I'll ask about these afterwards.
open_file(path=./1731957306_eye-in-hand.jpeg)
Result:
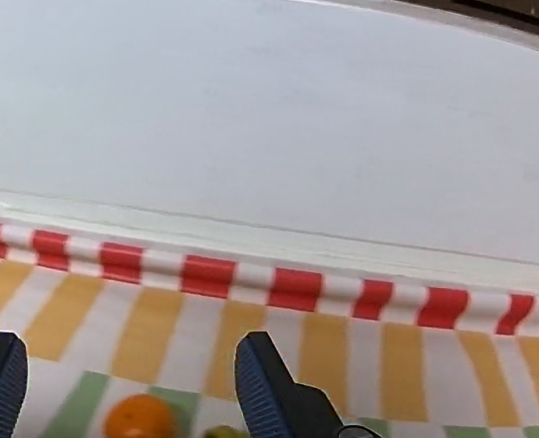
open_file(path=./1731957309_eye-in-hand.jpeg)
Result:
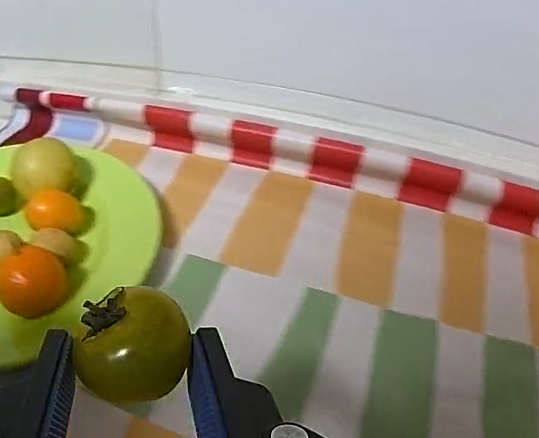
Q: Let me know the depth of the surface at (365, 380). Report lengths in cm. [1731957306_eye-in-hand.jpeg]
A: 36.2 centimeters from the camera.
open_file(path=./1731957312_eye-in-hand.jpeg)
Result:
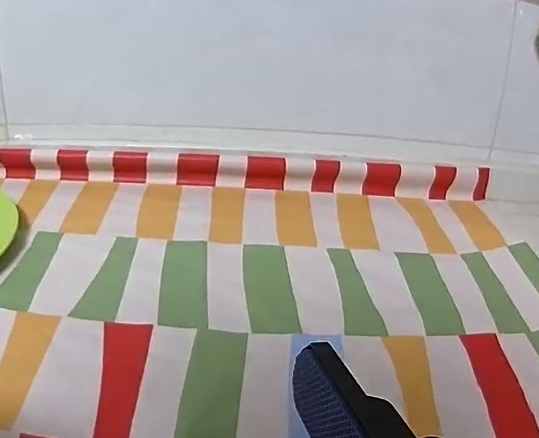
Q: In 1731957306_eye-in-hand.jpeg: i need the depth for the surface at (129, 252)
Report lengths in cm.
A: The surface at (129, 252) sits about 39.9 centimeters away.
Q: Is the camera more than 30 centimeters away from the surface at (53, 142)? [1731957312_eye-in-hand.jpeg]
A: Yes.
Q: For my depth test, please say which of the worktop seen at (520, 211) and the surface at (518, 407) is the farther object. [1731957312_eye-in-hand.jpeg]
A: The worktop seen at (520, 211).
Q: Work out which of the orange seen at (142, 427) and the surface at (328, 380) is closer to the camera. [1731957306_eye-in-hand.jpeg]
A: The orange seen at (142, 427) is nearer the lens.
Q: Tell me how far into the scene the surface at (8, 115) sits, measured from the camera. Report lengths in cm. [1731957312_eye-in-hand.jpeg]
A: 51.0 centimeters.
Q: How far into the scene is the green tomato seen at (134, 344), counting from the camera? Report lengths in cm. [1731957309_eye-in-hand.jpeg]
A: Depth: 10.1 centimeters.
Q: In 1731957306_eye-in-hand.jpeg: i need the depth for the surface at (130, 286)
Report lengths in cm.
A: 41.5 centimeters.
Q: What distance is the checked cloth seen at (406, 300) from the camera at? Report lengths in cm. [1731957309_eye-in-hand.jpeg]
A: Maybe 29.8 centimeters.
